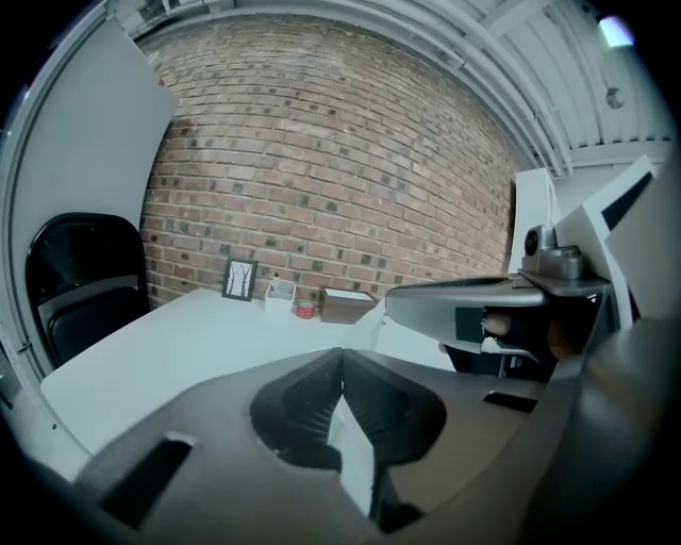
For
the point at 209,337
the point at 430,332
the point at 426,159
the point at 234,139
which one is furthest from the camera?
the point at 426,159

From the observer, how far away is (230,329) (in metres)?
0.354

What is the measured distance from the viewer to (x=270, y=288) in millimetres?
531

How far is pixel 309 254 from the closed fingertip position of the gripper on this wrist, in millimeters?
520

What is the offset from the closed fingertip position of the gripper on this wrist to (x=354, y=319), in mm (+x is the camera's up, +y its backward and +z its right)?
(-121, -437, 41)

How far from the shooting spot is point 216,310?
413 mm

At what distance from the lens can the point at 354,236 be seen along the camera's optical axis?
62.8 centimetres

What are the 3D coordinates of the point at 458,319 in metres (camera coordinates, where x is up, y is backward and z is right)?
(-0.025, -0.069, 0.059)

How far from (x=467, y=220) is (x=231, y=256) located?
1176 mm

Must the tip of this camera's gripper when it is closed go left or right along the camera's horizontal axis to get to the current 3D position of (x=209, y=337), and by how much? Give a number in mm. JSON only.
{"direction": "left", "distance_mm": 313}

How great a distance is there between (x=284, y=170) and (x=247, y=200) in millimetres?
176

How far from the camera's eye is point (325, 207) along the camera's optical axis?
582mm

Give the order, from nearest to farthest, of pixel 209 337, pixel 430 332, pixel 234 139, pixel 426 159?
pixel 430 332 < pixel 209 337 < pixel 234 139 < pixel 426 159

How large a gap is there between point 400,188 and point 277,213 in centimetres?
52.2

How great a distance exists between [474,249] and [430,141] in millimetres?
661

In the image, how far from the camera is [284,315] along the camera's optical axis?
49.1 cm

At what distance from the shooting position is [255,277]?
1.868ft

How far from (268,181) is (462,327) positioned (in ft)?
2.171

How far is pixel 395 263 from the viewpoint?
2.261 feet

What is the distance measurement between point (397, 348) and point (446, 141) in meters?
1.053

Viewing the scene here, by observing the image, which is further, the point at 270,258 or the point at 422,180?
the point at 422,180

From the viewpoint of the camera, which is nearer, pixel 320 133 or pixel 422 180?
pixel 320 133

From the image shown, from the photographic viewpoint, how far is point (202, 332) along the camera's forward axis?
301 millimetres

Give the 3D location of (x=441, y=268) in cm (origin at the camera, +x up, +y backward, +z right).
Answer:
(0.7, -75.7, 52.1)

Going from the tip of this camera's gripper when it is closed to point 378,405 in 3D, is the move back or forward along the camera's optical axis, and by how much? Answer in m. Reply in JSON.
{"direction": "back", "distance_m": 0.045}

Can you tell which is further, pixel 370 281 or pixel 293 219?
pixel 370 281

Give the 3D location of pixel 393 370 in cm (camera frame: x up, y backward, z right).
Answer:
(-4.5, -6.3, 2.3)
